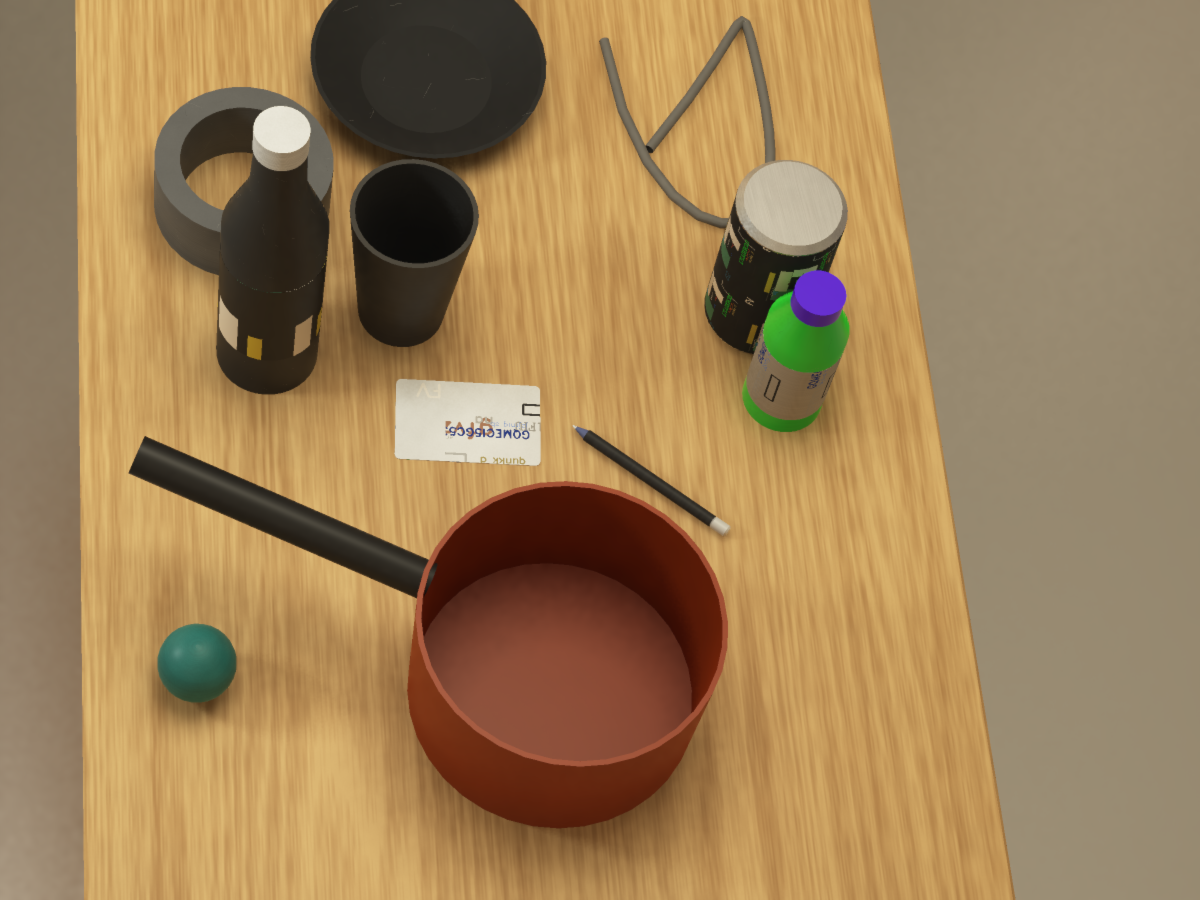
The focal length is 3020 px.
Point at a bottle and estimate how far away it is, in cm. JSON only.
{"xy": [272, 262], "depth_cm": 165.8}
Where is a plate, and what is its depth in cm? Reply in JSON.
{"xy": [429, 72], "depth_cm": 190.3}
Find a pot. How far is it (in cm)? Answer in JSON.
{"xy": [527, 635], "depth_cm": 172.5}
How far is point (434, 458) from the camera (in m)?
1.775
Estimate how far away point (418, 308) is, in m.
1.762
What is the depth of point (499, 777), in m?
1.627
